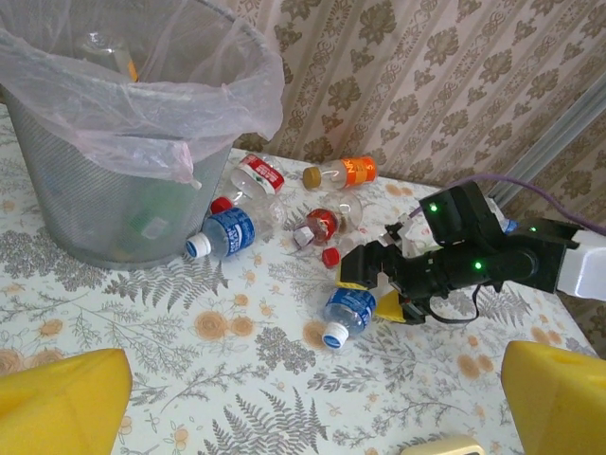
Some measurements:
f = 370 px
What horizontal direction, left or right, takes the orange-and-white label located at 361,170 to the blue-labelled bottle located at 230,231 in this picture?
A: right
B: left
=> B: left
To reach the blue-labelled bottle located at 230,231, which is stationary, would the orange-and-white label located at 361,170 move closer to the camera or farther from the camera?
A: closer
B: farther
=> A: closer
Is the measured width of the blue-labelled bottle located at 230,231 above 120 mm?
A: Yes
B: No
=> B: No
